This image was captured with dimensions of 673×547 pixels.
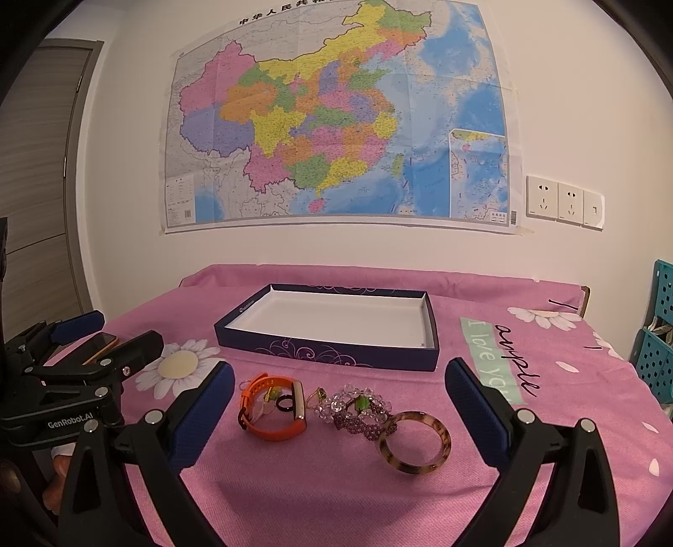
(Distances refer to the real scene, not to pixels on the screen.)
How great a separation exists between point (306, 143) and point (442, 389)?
51.6 centimetres

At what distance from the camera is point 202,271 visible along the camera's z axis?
2.056ft

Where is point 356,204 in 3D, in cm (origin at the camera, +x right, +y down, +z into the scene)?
(3.8, -17.8, 50.8)

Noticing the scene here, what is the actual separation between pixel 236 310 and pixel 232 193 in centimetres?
33.8

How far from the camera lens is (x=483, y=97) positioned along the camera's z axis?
35.8cm

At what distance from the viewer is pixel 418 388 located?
25.2 cm

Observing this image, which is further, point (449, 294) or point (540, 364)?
point (449, 294)

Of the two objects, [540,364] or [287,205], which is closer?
[540,364]

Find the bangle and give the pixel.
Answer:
[414,441]

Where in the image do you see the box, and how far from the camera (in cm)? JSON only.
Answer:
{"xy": [328, 351], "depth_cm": 29.6}

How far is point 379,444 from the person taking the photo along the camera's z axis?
0.175m

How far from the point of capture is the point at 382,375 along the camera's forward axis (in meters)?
0.278

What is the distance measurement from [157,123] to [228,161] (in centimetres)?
38.0

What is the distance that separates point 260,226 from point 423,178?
377 mm

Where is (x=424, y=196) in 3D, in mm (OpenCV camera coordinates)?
(171, -189, 470)

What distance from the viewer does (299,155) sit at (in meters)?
0.497

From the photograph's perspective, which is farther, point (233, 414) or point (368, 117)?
point (368, 117)

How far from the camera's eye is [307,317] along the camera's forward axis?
42.2 centimetres

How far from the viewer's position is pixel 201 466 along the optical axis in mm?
153
